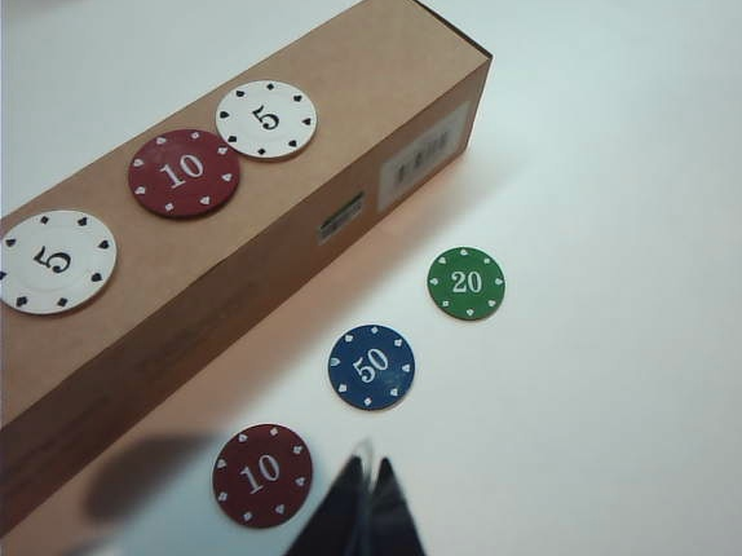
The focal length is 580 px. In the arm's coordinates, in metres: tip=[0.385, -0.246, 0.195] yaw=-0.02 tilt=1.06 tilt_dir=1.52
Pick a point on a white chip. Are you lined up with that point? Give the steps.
White chip: at (58, 252)
Where the gripper would land, going straight down: (368, 555)
Error right in the picture ≈ -0.108 m
Error up in the picture ≈ 0.081 m
Picture right, in the arm's axes = (cos(yaw), sin(yaw)) = (cos(-0.02), sin(-0.02)) = (1.000, -0.020)
Picture up, in the arm's axes = (-sin(yaw), cos(yaw)) = (0.020, 1.000)
Move = error right × picture right + error up × picture up = -0.108 × (1.000, -0.020) + 0.081 × (0.020, 1.000) = (-0.106, 0.083) m
Goal = tip + move = (0.385, -0.246) + (-0.106, 0.083) = (0.279, -0.163) m
Length of the move = √((-0.106)² + 0.083²) = 0.135 m
Lined up (within 0.02 m)? 0.135 ≥ 0.02, so no
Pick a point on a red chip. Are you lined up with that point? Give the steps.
Red chip: at (263, 471)
Where the gripper would land, going straight down: (368, 555)
Error right in the picture ≈ -0.045 m
Error up in the picture ≈ 0.029 m
Picture right, in the arm's axes = (cos(yaw), sin(yaw)) = (cos(-0.02), sin(-0.02)) = (1.000, -0.020)
Picture up, in the arm's axes = (-sin(yaw), cos(yaw)) = (0.020, 1.000)
Move = error right × picture right + error up × picture up = -0.045 × (1.000, -0.020) + 0.029 × (0.020, 1.000) = (-0.044, 0.030) m
Goal = tip + move = (0.385, -0.246) + (-0.044, 0.030) = (0.341, -0.216) m
Length of the move = √((-0.044)² + 0.030²) = 0.053 m
Lined up (within 0.02 m)? 0.053 ≥ 0.02, so no
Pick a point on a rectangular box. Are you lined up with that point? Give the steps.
Rectangular box: at (392, 76)
Where the gripper would land, going straight down: (368, 555)
Error right in the picture ≈ -0.003 m
Error up in the picture ≈ 0.178 m
Picture right, in the arm's axes = (cos(yaw), sin(yaw)) = (cos(-0.02), sin(-0.02)) = (1.000, -0.020)
Picture up, in the arm's axes = (-sin(yaw), cos(yaw)) = (0.020, 1.000)
Move = error right × picture right + error up × picture up = -0.003 × (1.000, -0.020) + 0.178 × (0.020, 1.000) = (0.001, 0.178) m
Goal = tip + move = (0.385, -0.246) + (0.001, 0.178) = (0.386, -0.068) m
Length of the move = √(0.001² + 0.178²) = 0.178 m
Lined up (within 0.02 m)? 0.178 ≥ 0.02, so no
